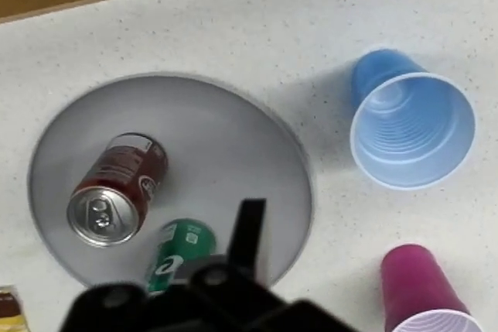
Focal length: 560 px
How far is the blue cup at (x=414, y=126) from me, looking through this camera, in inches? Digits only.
18.7
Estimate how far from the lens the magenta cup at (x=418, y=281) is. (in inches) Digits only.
20.6
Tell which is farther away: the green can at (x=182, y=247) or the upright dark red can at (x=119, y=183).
green can
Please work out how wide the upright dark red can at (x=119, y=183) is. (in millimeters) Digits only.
54
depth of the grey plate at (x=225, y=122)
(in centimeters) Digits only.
51.0
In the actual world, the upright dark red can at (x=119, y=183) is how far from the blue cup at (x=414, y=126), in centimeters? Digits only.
24.1
